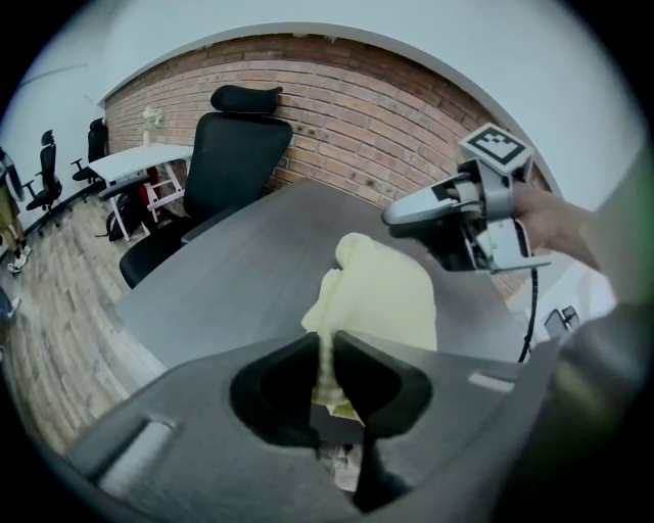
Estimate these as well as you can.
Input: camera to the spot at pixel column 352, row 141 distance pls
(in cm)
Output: 58.5
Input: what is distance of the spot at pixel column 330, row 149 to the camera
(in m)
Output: 0.623
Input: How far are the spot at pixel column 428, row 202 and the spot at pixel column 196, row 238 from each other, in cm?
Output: 35.6
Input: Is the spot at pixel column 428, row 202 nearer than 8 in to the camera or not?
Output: yes
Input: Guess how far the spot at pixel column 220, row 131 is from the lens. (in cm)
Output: 50.2
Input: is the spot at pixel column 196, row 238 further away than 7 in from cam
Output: yes
